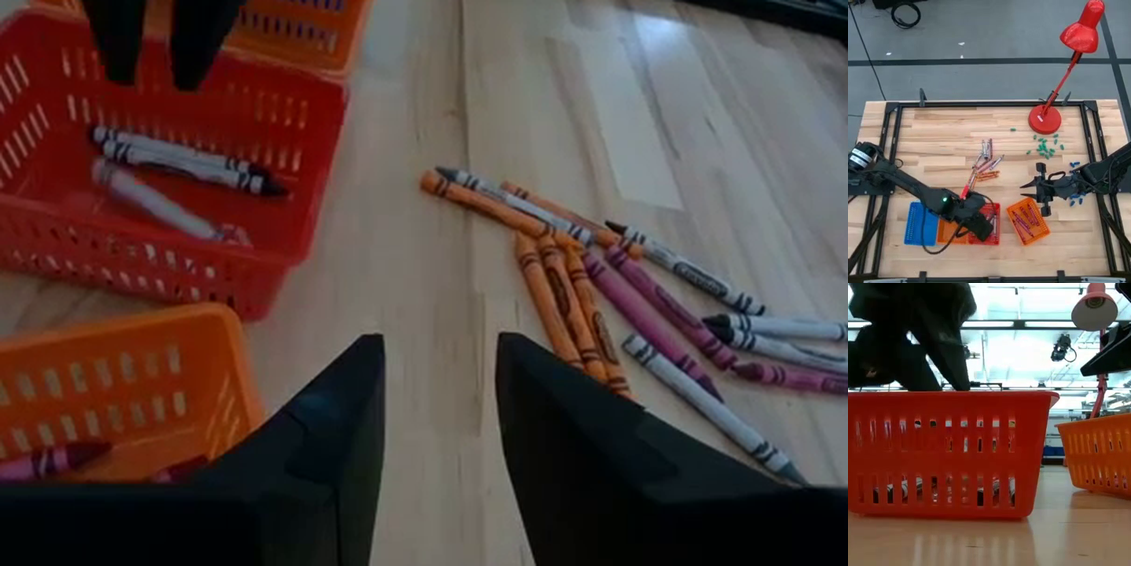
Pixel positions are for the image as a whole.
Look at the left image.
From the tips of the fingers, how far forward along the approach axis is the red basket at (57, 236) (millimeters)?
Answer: 110 mm
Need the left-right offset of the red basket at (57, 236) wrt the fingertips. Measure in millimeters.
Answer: left by 127 mm
